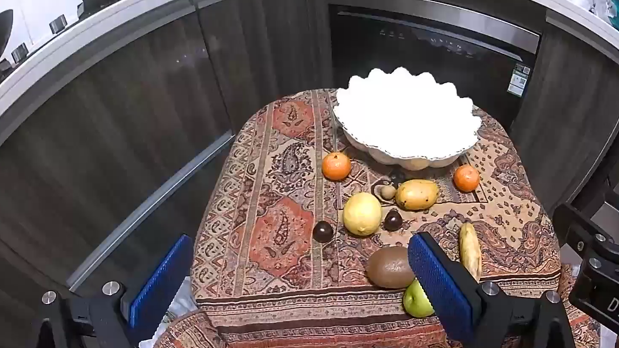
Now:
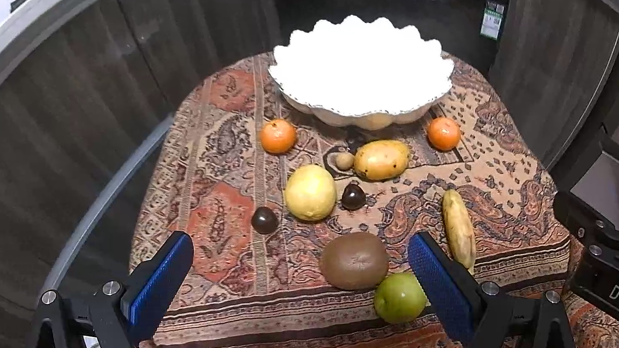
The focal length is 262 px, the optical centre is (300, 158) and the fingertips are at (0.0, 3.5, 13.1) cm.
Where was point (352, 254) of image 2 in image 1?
[391, 261]
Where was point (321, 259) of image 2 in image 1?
[366, 265]
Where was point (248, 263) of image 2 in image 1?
[306, 263]
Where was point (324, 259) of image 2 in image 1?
[368, 265]
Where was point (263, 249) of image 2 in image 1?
[320, 254]
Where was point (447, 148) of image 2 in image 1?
[468, 190]
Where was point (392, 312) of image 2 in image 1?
[416, 306]
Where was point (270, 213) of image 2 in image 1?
[329, 226]
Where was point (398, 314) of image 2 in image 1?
[421, 308]
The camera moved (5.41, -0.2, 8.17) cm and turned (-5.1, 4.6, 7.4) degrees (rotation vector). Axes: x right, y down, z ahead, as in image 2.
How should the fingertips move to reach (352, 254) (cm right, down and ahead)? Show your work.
Match in image 1: (391, 261)
Lens distortion: too large to triangulate
Estimated depth ≈ 21.4 cm
Right of the camera ≈ 4.5 cm
Down from the camera ≈ 8.3 cm
From the fingertips = (right, down, depth) − fingertips = (4.5, 8.3, 21.4) − (0.0, 3.5, 13.1) = (4.5, 4.8, 8.3) cm
Between the fingers? no
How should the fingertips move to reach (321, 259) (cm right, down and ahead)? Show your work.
Match in image 1: (366, 265)
Lens distortion: too large to triangulate
Estimated depth ≈ 22.8 cm
Right of the camera ≈ 1.9 cm
Down from the camera ≈ 9.2 cm
From the fingertips = (right, down, depth) − fingertips = (1.9, 9.2, 22.8) − (0.0, 3.5, 13.1) = (1.9, 5.7, 9.7) cm
Between the fingers? no
